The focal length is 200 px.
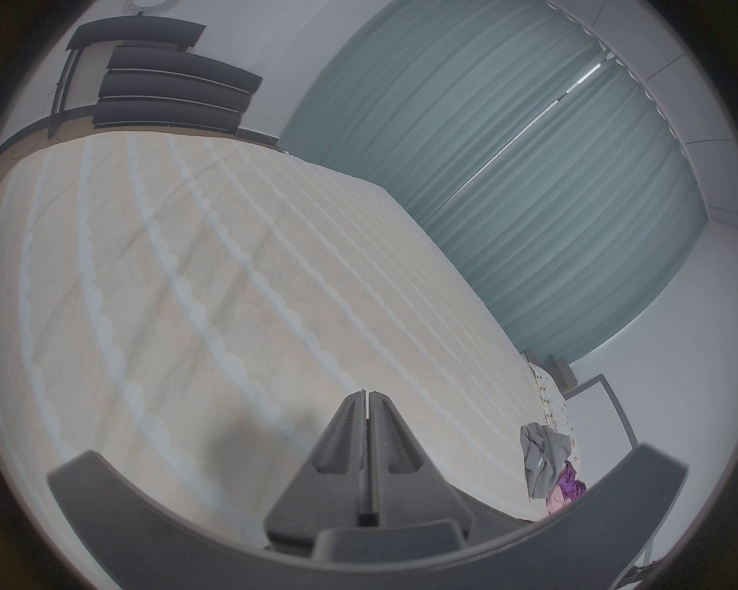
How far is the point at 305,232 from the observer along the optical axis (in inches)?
12.14

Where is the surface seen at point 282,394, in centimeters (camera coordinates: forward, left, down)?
(15.1, 7.3, 8.5)

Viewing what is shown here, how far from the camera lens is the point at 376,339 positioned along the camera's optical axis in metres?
0.27

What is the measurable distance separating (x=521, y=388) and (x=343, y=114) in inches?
82.56

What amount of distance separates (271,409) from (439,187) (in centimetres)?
147.5

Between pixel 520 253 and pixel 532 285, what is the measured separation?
259 mm

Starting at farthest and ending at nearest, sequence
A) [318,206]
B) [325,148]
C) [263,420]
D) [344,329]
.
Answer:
[325,148] → [318,206] → [344,329] → [263,420]

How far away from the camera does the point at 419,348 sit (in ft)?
1.07

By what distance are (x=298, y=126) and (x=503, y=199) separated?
5.964ft

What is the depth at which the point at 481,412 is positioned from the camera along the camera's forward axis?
0.34 m

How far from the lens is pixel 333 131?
1.33 metres

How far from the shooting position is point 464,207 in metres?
1.20

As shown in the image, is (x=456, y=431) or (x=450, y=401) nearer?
(x=456, y=431)

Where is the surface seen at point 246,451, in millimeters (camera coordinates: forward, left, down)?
(106, 87, 113)

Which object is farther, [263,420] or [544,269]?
[544,269]

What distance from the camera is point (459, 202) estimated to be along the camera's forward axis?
3.938 ft

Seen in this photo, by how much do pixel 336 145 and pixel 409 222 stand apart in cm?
106.5

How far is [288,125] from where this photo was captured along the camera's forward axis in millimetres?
1447

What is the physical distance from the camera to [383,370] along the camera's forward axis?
24.4 centimetres

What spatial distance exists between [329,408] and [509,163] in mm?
1577

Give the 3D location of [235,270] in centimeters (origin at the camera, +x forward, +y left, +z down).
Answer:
(18.6, 14.0, -2.6)

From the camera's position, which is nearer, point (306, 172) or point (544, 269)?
point (306, 172)

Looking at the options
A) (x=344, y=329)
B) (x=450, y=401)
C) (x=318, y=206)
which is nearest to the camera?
(x=344, y=329)
